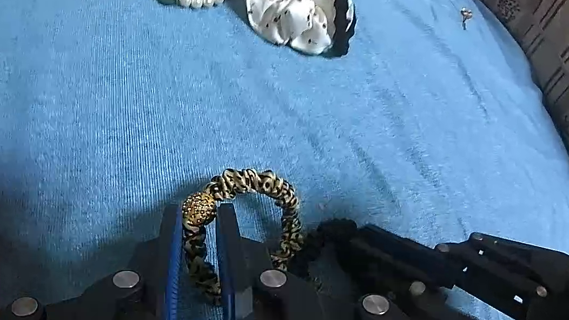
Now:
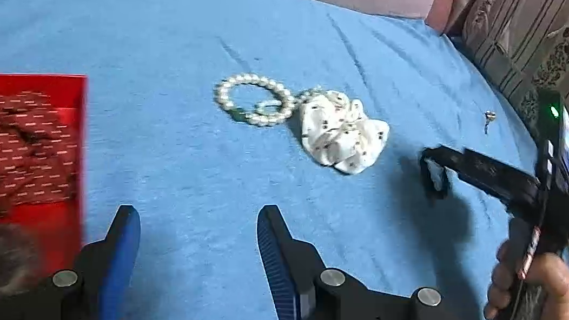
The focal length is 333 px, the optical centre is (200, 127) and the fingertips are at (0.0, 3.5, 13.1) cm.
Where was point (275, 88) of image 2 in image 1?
out of view
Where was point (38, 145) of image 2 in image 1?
out of view
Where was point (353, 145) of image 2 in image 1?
[308, 14]
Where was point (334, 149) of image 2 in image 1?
[286, 20]
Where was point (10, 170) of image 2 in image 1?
out of view
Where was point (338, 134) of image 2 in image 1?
[289, 3]
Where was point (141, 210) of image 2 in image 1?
[48, 108]
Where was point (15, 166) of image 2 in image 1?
out of view
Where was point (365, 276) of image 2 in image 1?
[350, 173]
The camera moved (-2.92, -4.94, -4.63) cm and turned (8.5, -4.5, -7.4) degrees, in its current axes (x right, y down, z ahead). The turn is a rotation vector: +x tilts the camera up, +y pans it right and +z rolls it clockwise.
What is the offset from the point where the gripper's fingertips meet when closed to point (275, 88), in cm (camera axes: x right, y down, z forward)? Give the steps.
Same point in image 1: out of view, so can't triangulate
Depth by eye: about 32.0 cm
Right of the camera: about 7.4 cm
Down from the camera: about -3.9 cm
From the fingertips = (right, down, depth) - fingertips = (7.4, -3.9, 32.0) - (0.0, 3.5, 13.1) = (7.4, -7.4, 18.9) cm
Would closing now pinch that exact spot? no
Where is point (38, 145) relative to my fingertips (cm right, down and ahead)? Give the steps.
Same point in image 1: out of view, so can't triangulate
Depth by eye: about 19.3 cm
Right of the camera: about -10.2 cm
Down from the camera: about 1.1 cm
From the fingertips = (right, down, depth) - fingertips = (-10.2, 1.1, 19.3) - (0.0, 3.5, 13.1) = (-10.2, -2.4, 6.2) cm
Would closing now pinch that exact spot? no
